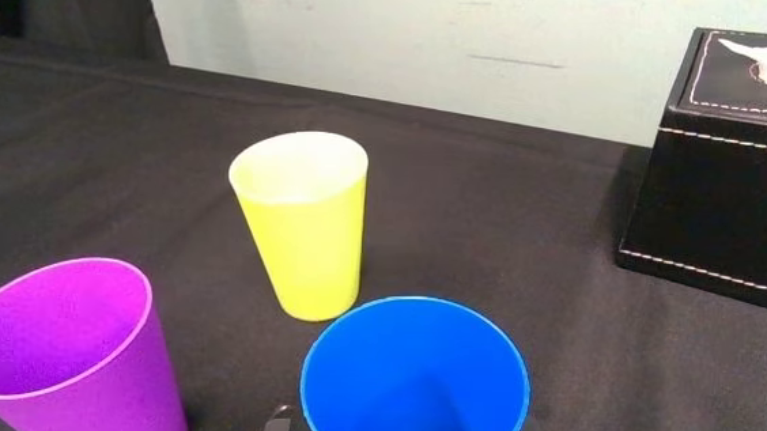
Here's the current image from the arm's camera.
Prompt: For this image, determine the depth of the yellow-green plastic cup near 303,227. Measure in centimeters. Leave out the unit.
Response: 23.3

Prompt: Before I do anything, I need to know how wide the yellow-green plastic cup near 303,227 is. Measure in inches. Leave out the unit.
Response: 2.1

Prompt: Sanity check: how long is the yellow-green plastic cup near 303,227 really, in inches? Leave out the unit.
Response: 3.8

